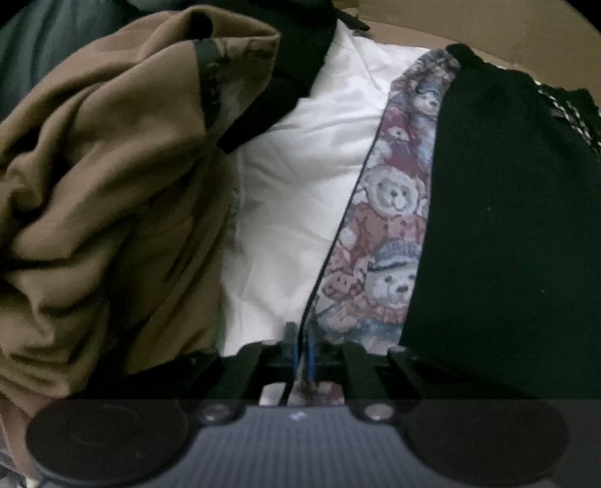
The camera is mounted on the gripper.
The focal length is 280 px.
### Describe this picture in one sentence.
A gripper is held over a white cloth surface with a crumpled brown garment on the left, a strip of teddy-bear print fabric in the middle and black cloth on the right.

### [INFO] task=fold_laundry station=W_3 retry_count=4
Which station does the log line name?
Station W_3

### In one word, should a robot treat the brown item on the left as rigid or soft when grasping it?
Soft

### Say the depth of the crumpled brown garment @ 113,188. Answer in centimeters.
8.6 cm

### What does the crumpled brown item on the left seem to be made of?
It seems to be made of soft fabric.

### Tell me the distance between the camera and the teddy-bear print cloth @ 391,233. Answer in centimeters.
16.9 cm

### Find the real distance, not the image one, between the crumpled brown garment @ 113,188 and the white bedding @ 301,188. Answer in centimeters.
13.1 cm

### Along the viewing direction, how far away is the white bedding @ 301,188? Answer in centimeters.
19.2 cm

